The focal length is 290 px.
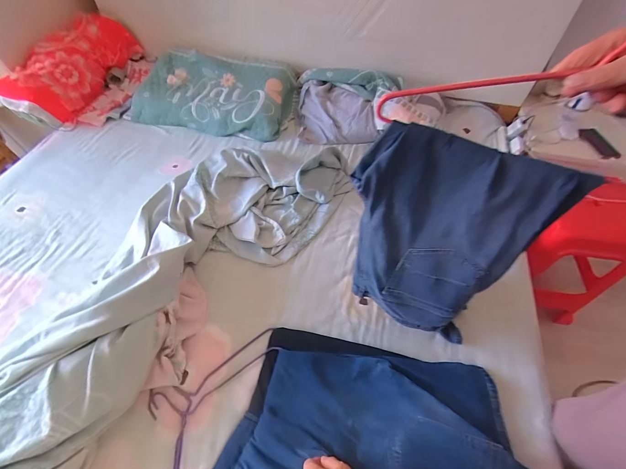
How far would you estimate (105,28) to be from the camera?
117.1 centimetres

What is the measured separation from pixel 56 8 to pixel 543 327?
2.327 meters

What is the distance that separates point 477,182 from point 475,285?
0.714 ft

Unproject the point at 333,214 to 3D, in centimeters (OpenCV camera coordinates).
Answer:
(6.4, -6.2, 91.9)

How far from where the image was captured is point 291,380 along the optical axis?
0.635 m

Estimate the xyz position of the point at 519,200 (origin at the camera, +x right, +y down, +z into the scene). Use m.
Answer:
(0.278, -0.046, 0.395)

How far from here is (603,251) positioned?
0.839 metres

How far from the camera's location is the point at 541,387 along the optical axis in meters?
0.652

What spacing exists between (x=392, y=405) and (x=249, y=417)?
29.7cm

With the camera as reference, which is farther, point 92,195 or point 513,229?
point 92,195

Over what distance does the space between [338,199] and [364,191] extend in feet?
1.658

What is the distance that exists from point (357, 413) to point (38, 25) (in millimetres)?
1835

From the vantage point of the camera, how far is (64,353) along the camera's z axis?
55.3 cm

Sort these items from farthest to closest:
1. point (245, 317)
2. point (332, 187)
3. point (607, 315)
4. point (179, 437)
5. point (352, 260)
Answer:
point (607, 315)
point (332, 187)
point (352, 260)
point (245, 317)
point (179, 437)

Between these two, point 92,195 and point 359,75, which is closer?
point 92,195

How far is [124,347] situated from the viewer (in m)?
0.587

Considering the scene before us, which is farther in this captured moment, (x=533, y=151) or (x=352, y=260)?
(x=533, y=151)

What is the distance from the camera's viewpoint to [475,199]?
0.403 metres

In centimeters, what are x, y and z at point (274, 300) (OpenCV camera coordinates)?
(-10.1, 17.5, 77.6)

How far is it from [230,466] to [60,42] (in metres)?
1.526

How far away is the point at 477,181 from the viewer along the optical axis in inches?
15.30

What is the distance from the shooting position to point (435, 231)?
0.466 m

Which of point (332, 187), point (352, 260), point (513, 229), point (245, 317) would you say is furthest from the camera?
point (332, 187)
